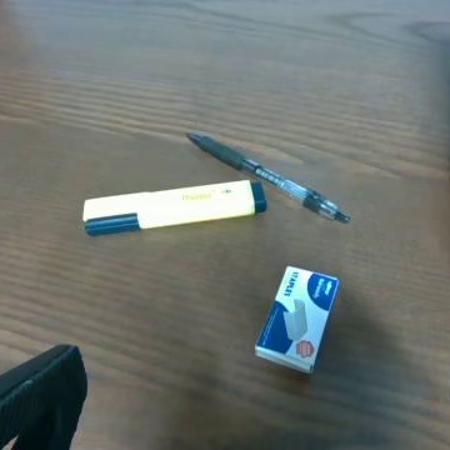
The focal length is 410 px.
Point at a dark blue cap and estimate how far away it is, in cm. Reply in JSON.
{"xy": [113, 225], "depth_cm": 25.6}
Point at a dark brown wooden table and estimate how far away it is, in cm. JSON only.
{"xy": [16, 88], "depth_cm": 36.3}
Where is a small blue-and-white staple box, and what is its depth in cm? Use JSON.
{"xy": [299, 318], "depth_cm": 21.3}
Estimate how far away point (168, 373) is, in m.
0.209
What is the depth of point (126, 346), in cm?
21.8
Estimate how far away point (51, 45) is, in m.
0.412
